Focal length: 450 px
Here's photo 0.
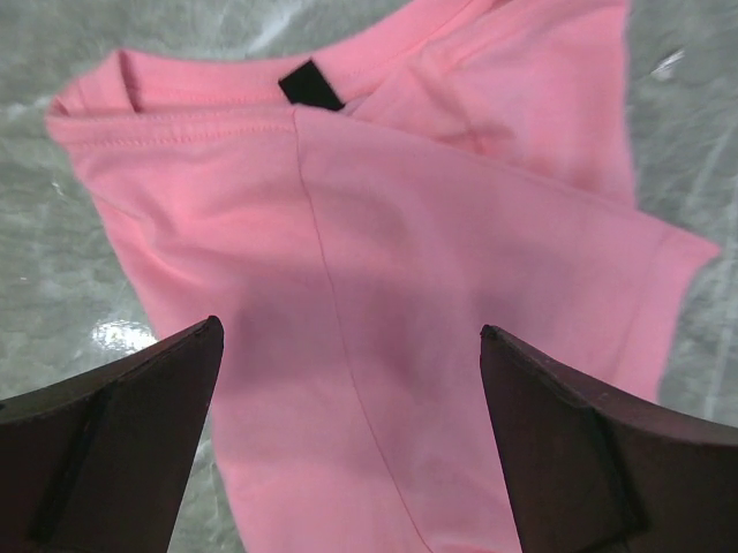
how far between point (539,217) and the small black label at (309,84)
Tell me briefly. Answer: About 10.8 cm, straight-line.
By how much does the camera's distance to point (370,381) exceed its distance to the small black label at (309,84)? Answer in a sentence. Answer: The gap is 2.7 cm.
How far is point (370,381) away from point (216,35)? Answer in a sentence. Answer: That's roughly 15.1 cm.
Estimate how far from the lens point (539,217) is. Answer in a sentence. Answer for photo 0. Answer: It's 19.0 cm away.
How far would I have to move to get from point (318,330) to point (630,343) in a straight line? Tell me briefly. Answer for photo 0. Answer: Approximately 14.2 cm.
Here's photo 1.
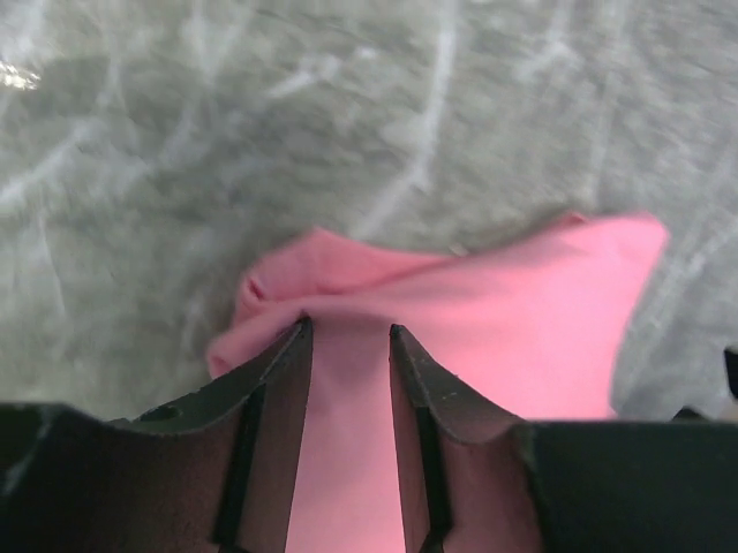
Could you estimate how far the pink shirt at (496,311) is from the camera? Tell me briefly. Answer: 18.8 cm, roughly.
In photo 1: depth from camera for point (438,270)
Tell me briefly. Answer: 17.9 cm from the camera.
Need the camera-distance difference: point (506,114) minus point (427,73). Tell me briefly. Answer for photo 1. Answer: 2.5 cm behind.
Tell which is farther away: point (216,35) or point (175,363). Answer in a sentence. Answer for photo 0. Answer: Point (216,35) is farther.
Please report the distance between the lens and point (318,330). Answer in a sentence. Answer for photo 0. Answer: Its depth is about 19.2 cm.
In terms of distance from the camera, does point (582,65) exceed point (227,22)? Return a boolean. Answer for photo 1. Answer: True
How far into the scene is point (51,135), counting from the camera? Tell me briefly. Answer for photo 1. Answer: Looks like 11.3 cm.
